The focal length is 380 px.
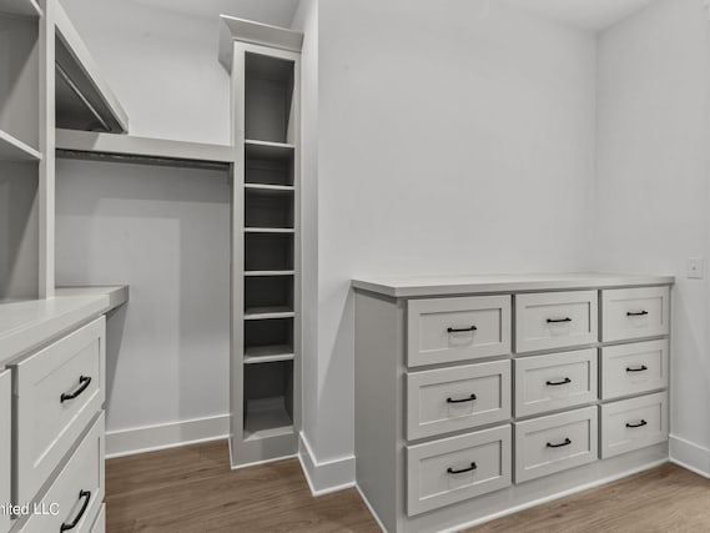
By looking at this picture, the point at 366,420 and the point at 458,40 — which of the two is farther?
the point at 458,40

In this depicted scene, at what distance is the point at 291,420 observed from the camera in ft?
7.38

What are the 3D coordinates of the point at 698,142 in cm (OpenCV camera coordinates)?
(181, -65, 203)

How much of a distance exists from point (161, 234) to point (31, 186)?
1075mm

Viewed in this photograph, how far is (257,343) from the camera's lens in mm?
2387

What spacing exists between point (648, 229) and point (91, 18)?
3424 mm

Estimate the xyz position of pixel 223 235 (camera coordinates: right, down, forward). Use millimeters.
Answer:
(-817, -194, 2349)

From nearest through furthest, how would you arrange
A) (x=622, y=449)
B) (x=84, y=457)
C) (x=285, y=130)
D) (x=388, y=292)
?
1. (x=84, y=457)
2. (x=388, y=292)
3. (x=622, y=449)
4. (x=285, y=130)

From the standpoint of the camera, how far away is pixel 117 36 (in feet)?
7.07

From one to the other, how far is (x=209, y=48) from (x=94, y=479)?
232cm

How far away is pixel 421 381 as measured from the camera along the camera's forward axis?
4.86ft

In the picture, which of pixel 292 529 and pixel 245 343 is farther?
pixel 245 343

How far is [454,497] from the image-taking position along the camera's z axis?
5.03 feet

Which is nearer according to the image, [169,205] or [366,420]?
[366,420]

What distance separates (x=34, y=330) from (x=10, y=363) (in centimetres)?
7

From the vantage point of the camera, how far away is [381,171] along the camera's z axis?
6.47 ft

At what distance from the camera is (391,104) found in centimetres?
200

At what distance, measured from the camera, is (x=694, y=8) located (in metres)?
2.04

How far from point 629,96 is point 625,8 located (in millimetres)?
517

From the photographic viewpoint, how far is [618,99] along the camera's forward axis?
2433 mm

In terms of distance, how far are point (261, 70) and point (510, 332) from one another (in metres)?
1.98

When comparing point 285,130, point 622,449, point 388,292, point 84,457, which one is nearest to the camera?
point 84,457

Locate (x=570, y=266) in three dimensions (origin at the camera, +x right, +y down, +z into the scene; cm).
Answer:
(141, 0, 250)
